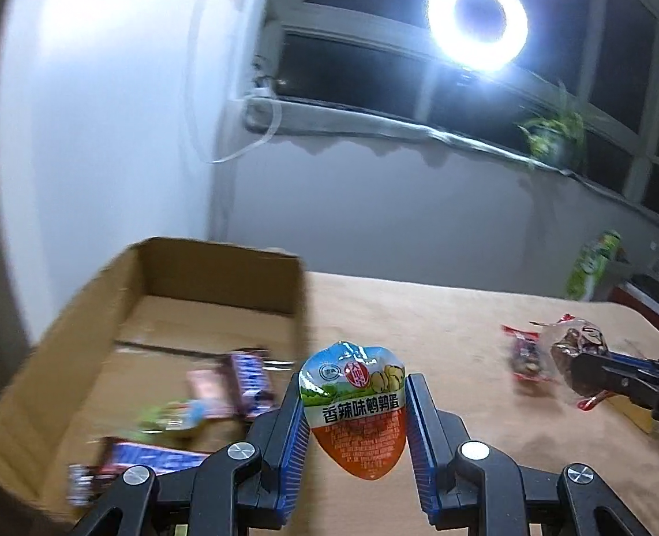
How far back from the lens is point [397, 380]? 110 millimetres
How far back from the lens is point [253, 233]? 843 millimetres
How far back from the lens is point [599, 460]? 207 millimetres
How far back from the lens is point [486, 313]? 419 millimetres
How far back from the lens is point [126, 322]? 283 millimetres
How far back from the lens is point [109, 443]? 155 millimetres
